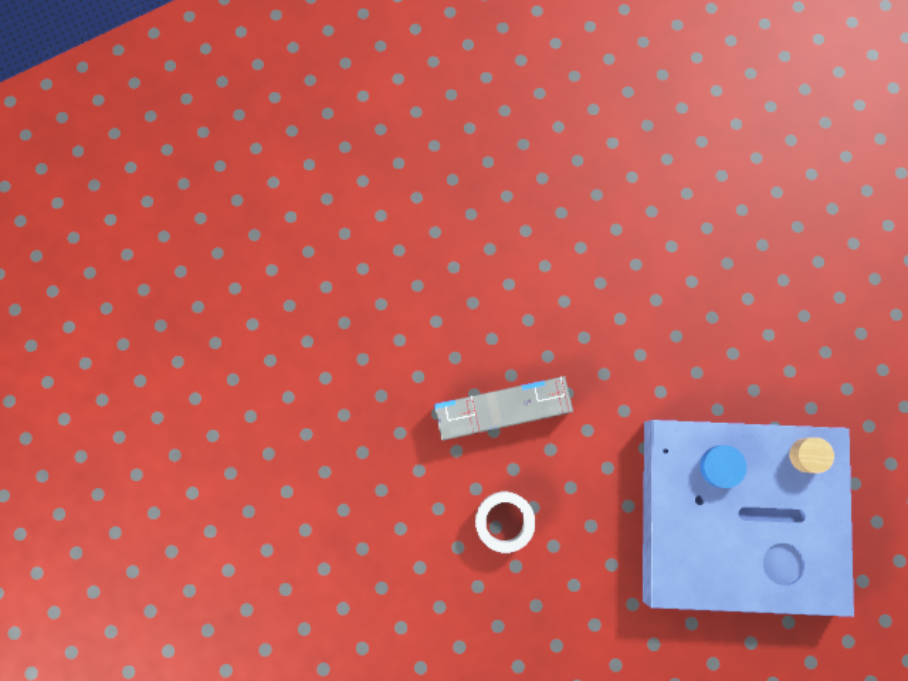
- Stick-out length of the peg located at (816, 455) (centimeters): 1.8
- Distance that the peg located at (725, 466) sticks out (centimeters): 1.2
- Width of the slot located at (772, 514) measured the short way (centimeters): 1.1
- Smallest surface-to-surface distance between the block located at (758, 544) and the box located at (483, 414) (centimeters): 6.2
